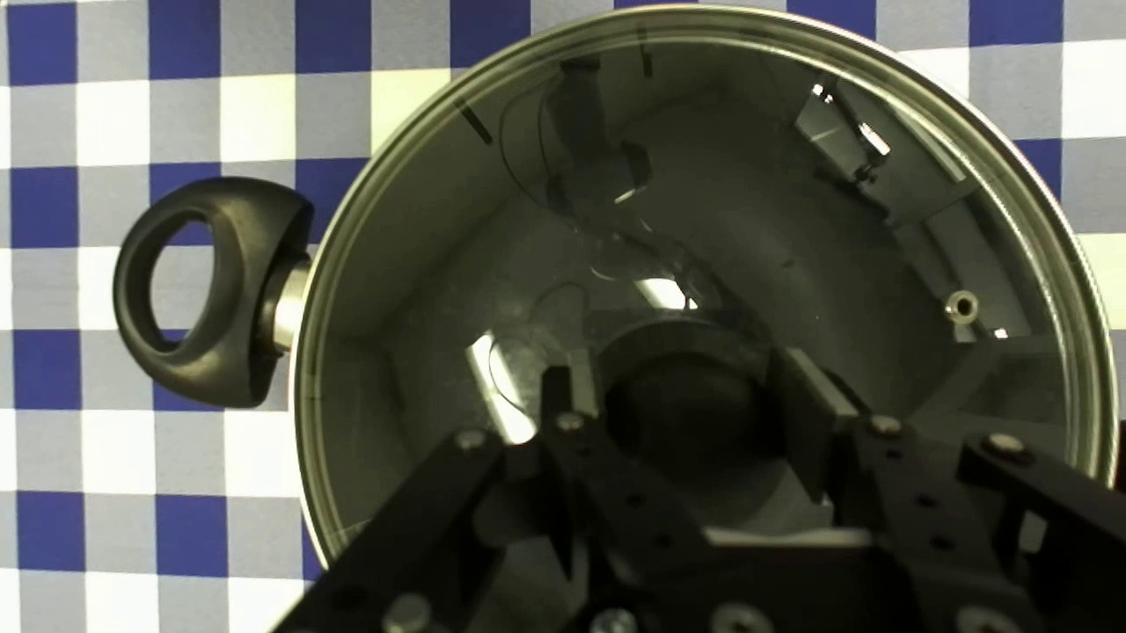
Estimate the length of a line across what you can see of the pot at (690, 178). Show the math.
Physical size ≈ 30.3 cm
Opposite edges: (136, 359), (1062, 216)
Size in pixels = √((1062 - 136)² + (359 - 216)²) = 937 px
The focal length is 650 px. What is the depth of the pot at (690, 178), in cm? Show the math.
Depth = focal length × physical size / size in pixels = 650 × 30.3 / 937 = 21.0 cm
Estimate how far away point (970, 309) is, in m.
0.201
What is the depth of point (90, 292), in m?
0.354
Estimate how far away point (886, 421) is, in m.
0.127
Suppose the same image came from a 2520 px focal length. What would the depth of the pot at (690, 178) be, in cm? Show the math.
Depth = focal length × physical size / size in pixels = 2520 × 30.3 / 937 = 81.5 cm
